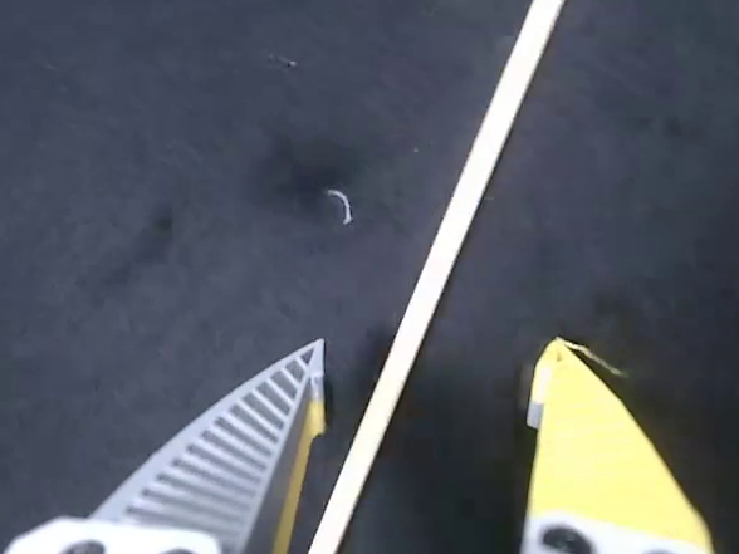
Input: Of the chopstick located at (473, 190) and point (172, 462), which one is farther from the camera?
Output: The chopstick located at (473, 190)
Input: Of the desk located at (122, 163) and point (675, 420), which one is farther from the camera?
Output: The desk located at (122, 163)
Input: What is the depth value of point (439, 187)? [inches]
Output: 6.0 inches
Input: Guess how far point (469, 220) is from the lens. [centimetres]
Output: 14.9 centimetres
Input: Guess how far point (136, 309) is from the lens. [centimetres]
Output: 16.7 centimetres
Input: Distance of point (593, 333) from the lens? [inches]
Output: 5.7 inches
